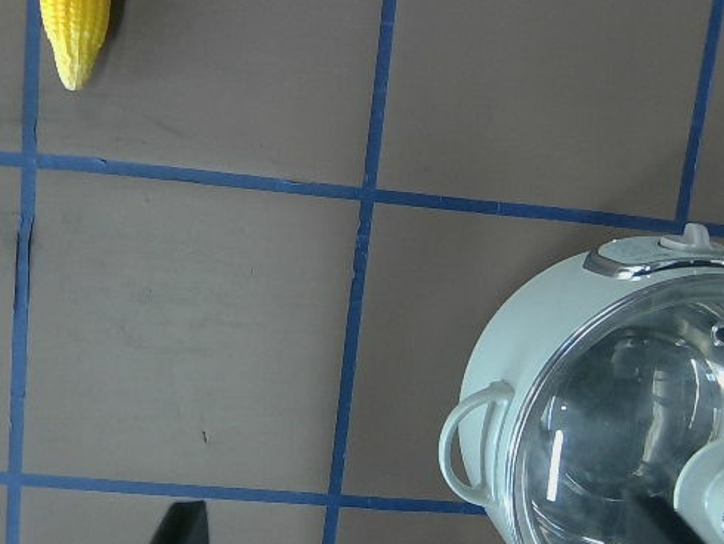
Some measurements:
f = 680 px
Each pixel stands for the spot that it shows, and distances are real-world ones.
Straight-line distance, the point at x=540, y=495 to the point at x=293, y=389: 8 inches.
Measured point to point, the point at x=235, y=327 and the point at x=64, y=82 are 8 inches apart.
The range from the camera to the point at x=64, y=82 is 18 inches.
